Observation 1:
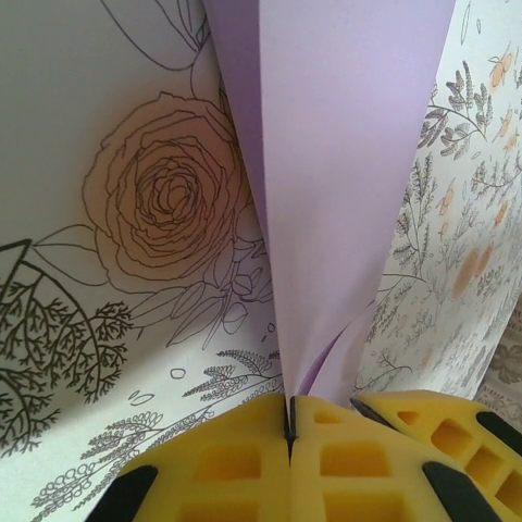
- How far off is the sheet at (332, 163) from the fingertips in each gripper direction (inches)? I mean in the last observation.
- 0.4 inches right; 1.8 inches up; 1.6 inches forward.
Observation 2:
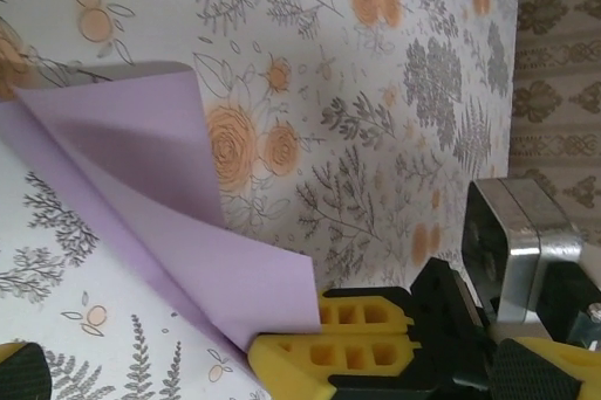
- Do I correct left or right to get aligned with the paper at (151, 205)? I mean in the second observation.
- Left.
